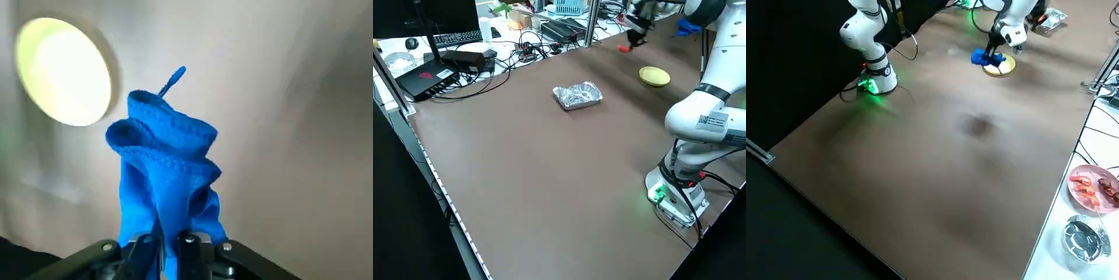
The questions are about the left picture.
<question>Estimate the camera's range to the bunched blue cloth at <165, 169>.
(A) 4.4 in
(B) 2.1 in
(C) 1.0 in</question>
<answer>A</answer>
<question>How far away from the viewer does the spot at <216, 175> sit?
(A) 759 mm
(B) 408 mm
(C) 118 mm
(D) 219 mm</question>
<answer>C</answer>
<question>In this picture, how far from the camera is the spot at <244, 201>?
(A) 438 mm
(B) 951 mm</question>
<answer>A</answer>
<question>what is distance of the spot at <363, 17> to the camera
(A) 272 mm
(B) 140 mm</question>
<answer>A</answer>
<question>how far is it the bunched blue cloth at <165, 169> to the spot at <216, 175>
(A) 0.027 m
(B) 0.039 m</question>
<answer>A</answer>
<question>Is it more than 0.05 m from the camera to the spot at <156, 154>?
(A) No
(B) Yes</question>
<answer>B</answer>
